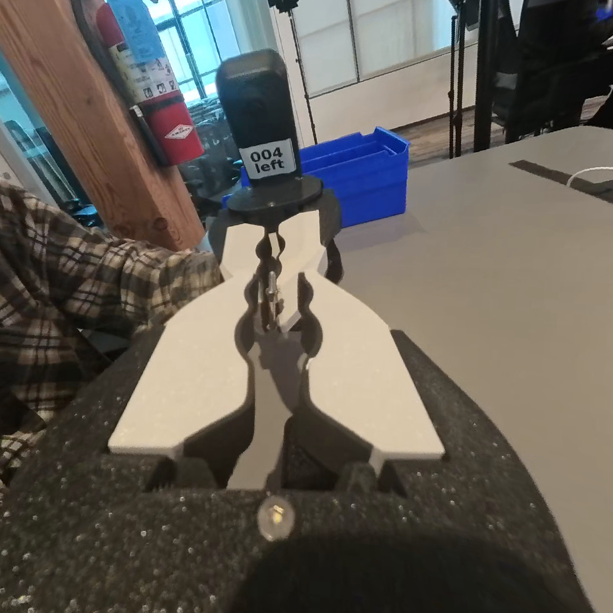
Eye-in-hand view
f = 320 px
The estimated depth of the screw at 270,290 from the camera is 14.9 centimetres.
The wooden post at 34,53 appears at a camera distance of 55.3 centimetres.
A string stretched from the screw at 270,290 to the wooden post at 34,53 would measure 80.6 centimetres.
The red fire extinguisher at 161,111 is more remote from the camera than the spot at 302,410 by 57.6 centimetres.
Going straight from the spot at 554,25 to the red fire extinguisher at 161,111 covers 213.1 centimetres.
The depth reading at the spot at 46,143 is 309.3 centimetres.
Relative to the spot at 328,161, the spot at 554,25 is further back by 105.8 centimetres.
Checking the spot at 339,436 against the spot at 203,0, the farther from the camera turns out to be the spot at 203,0.
